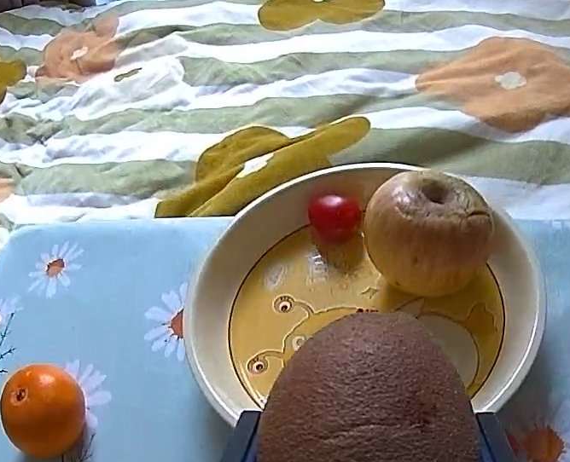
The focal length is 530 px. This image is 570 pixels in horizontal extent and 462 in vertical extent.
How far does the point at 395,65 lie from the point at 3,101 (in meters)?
0.850

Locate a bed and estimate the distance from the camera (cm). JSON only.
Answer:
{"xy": [278, 89], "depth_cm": 84.0}

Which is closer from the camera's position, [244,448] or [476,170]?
[244,448]

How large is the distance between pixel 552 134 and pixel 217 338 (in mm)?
559

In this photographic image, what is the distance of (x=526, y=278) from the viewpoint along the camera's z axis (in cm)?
26.2

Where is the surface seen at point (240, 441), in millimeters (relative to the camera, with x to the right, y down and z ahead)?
(-10, 44, 104)

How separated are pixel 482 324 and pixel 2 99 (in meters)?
1.146

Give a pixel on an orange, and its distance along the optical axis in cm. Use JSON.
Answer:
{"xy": [41, 410], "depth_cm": 26.6}

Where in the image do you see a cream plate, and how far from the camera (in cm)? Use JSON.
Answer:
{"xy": [214, 302], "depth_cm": 31.2}

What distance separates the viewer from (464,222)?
0.255 metres

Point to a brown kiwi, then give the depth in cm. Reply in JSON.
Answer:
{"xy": [369, 459], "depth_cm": 8.5}

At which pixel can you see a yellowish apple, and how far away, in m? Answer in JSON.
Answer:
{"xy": [429, 244], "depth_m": 0.254}

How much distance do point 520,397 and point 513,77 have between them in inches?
24.61

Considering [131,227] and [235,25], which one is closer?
[131,227]

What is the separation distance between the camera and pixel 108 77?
1.020 m

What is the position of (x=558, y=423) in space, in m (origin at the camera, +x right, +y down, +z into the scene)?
(0.141, 0.098, 0.232)

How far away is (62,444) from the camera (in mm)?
273

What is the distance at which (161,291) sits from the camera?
356 millimetres

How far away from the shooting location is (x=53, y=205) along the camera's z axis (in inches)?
31.49

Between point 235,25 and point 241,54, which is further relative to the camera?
point 235,25

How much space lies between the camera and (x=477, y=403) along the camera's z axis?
227mm

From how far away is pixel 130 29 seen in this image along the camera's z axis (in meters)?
1.098
